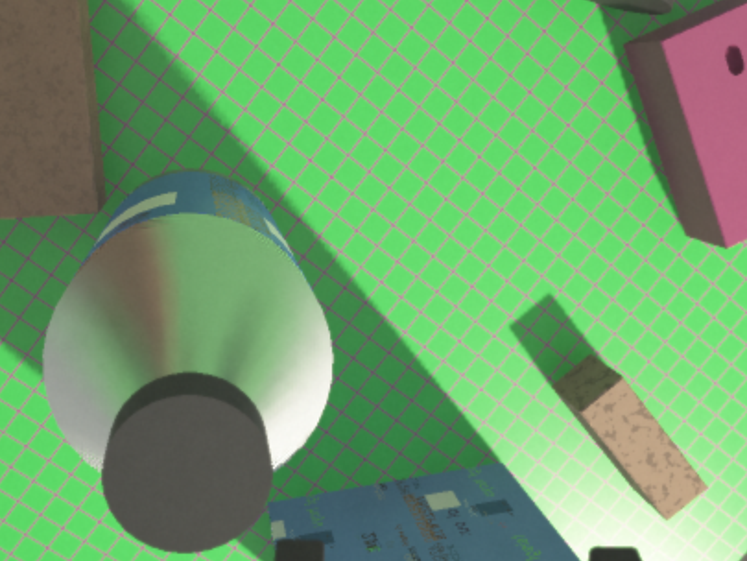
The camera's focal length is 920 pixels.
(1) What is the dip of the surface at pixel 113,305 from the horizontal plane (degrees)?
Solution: 62°
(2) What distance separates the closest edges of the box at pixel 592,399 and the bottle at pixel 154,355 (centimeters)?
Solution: 13 centimeters
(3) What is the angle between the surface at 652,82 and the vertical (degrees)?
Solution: 0°
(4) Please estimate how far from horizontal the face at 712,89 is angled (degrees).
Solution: 0°
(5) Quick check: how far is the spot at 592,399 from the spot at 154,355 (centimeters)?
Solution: 23 centimeters
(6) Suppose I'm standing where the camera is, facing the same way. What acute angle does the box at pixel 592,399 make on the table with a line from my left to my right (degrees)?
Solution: 51°
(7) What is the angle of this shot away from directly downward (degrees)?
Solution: 16°
